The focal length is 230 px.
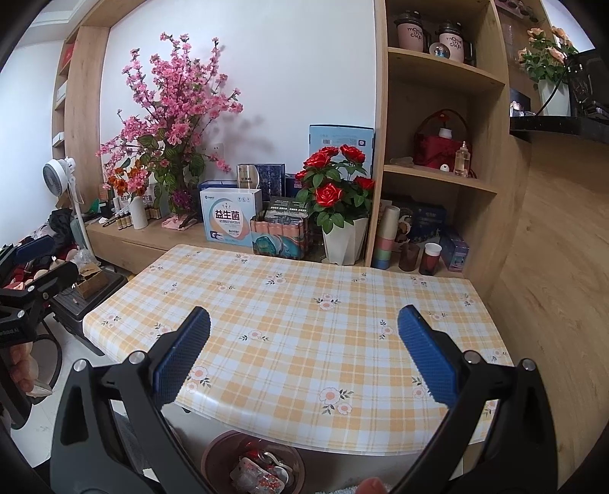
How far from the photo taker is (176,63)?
0.708m

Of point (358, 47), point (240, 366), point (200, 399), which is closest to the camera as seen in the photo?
point (200, 399)

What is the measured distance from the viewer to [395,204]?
877mm

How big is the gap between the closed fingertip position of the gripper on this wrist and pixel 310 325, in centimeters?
45.3

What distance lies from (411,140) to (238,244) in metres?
0.868

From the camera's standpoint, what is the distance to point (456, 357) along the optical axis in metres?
0.068

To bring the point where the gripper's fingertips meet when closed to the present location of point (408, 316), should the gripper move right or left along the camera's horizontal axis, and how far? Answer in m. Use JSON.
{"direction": "right", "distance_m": 0.050}

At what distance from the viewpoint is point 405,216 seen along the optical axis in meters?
0.882

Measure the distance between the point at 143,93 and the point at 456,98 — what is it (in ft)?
4.516

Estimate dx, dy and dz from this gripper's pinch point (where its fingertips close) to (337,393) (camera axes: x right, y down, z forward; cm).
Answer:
(6.1, 25.1, 25.0)

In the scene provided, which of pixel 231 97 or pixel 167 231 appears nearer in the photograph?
pixel 231 97

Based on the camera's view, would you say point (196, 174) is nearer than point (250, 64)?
No

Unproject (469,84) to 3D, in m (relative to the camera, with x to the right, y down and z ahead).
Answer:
(0.592, -0.571, 0.535)

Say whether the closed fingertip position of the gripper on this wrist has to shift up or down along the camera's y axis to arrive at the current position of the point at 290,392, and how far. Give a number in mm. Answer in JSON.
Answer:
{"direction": "down", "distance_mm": 247}

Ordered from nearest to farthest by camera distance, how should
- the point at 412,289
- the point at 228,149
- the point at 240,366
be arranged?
the point at 240,366
the point at 412,289
the point at 228,149

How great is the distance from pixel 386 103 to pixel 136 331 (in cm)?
92.1

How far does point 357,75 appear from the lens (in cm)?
82.1

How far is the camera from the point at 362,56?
77.1cm

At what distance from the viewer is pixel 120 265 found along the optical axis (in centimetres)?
119.1

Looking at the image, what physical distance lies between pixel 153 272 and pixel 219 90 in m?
0.952

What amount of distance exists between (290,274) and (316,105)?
2.464 ft

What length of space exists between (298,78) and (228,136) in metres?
0.467

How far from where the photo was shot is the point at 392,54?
49.1cm

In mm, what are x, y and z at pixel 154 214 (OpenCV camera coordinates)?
(-976, -186, 1289)

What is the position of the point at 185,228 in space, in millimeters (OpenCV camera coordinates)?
(-649, -79, 1154)

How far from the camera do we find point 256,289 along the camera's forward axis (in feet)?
2.211

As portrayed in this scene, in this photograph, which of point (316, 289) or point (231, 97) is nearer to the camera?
point (316, 289)
